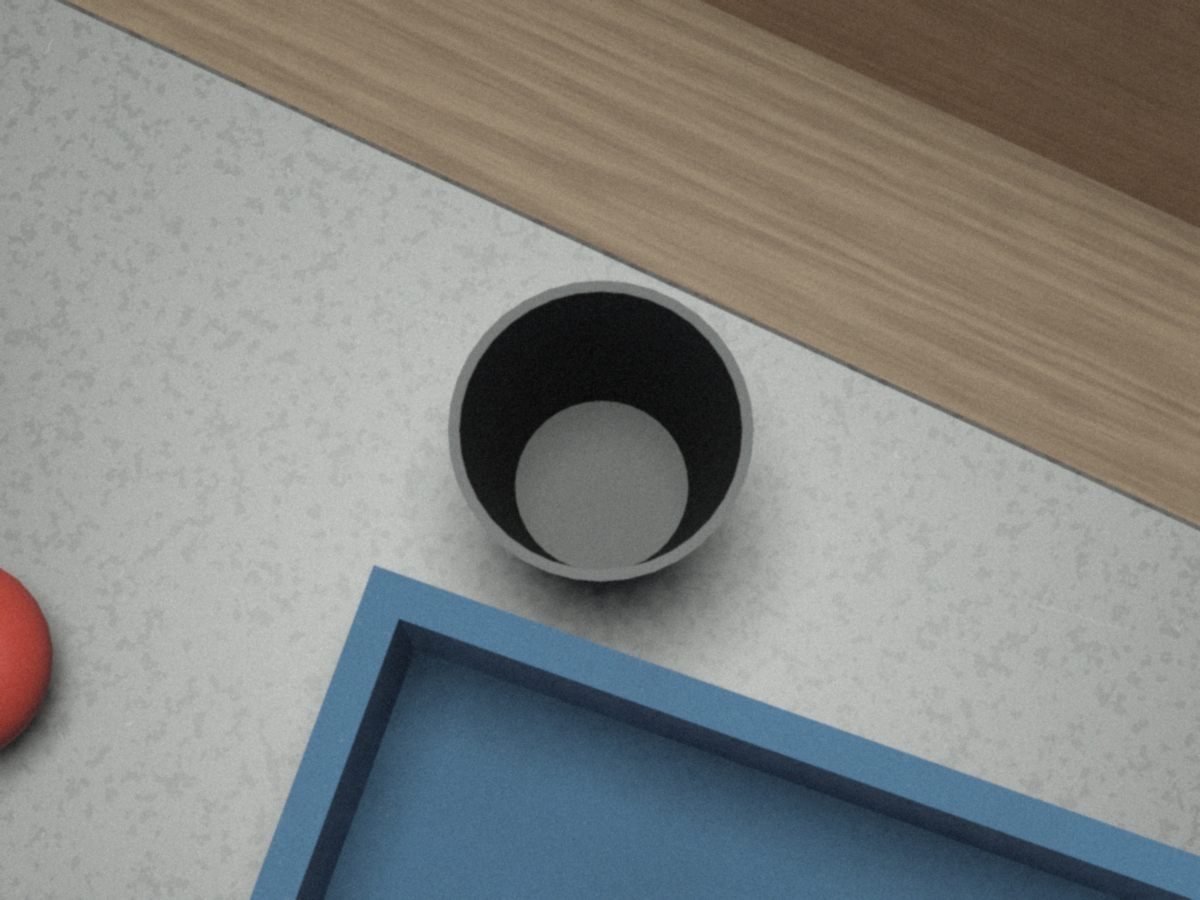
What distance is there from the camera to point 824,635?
904 millimetres

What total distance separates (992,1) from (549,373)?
29.14 inches

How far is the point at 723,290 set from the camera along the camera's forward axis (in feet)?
5.699

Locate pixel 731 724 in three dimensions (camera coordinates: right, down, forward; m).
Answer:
(0.035, 0.073, 0.825)

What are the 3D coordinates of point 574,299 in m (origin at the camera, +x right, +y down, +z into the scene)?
(-0.007, -0.040, 0.830)

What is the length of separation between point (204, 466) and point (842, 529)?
18.8 centimetres

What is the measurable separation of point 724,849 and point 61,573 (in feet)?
0.686

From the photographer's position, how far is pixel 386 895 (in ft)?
2.916

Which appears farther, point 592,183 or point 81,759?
point 592,183

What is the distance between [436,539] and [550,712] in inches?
2.41

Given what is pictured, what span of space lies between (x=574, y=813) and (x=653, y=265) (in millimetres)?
873

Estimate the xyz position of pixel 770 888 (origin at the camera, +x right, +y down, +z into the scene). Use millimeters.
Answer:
(49, 125, 889)

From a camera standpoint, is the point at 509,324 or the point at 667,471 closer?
the point at 509,324

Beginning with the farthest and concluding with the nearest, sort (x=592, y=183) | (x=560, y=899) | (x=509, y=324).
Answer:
(x=592, y=183) → (x=560, y=899) → (x=509, y=324)

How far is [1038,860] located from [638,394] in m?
0.175

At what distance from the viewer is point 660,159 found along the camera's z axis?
175.0 cm

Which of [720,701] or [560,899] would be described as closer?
[720,701]

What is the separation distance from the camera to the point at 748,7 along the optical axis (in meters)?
1.739

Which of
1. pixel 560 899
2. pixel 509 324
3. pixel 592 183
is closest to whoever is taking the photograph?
pixel 509 324

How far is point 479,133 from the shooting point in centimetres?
175.3

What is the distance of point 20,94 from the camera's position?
93.4 centimetres

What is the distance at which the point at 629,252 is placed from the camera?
1.741 m

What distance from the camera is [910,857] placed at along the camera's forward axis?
35.04 inches
